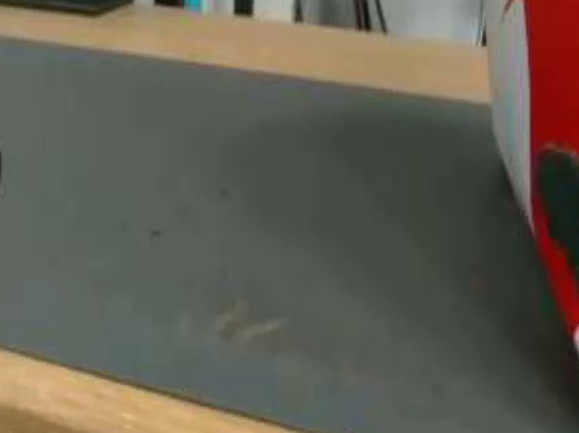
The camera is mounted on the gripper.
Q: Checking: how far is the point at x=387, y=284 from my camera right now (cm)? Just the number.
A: 32.7
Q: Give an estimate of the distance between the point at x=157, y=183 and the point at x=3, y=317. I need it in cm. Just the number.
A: 13.7
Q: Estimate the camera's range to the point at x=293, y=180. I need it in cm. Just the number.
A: 41.4
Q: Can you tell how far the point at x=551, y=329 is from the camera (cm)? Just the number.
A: 31.0
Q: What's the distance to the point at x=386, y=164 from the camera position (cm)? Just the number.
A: 45.0
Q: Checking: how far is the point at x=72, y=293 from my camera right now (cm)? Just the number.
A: 29.1
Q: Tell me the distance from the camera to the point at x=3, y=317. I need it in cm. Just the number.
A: 27.2
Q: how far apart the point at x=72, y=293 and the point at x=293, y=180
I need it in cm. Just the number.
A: 16.6
